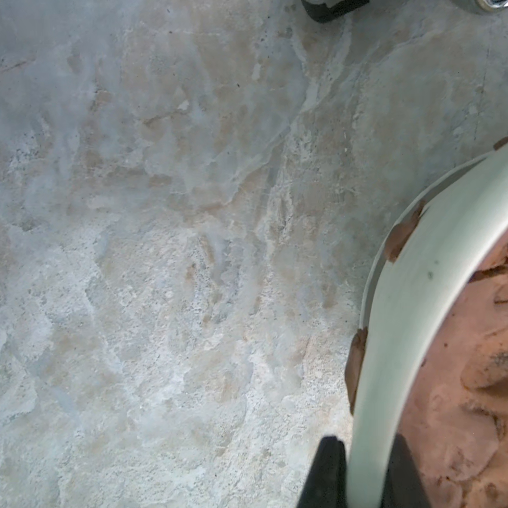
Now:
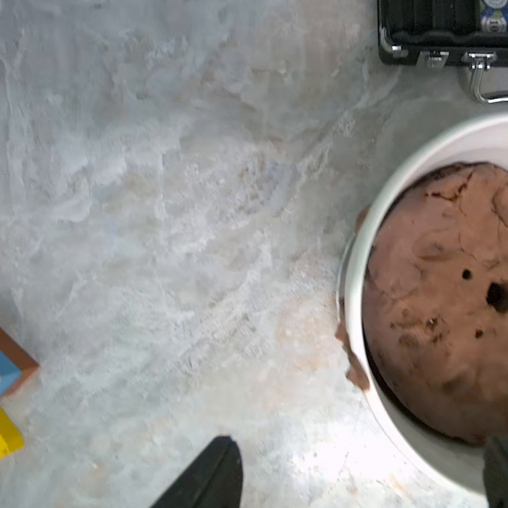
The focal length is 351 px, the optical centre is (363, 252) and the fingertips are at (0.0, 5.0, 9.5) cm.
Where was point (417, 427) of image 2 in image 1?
out of view
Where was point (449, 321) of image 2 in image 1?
out of view
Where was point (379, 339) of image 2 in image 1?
out of view
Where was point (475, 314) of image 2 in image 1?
out of view
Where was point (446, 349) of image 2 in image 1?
out of view
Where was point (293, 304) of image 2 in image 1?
[319, 416]
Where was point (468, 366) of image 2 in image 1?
out of view
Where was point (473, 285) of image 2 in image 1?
out of view
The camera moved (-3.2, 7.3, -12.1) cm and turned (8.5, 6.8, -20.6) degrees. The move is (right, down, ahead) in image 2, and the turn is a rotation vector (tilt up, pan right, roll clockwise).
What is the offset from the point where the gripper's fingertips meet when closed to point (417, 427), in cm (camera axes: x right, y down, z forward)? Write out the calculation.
Match in image 1: out of view, so can't triangulate
Estimated depth ≈ 22.3 cm
Right of the camera ≈ 3.4 cm
Down from the camera ≈ 10.4 cm
Offset = (right, down, depth) - fingertips = (3.4, 10.4, 22.3) - (0.0, 5.0, 9.5) = (3.4, 5.4, 12.8) cm
Would closing now pinch that exact spot? no
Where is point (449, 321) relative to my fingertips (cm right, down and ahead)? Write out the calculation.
Match in image 1: out of view, so can't triangulate
Estimated depth ≈ 24.0 cm
Right of the camera ≈ 5.9 cm
Down from the camera ≈ 4.4 cm
Offset = (right, down, depth) - fingertips = (5.9, 4.4, 24.0) - (0.0, 5.0, 9.5) = (5.9, -0.6, 14.5) cm
Would closing now pinch that exact spot? no
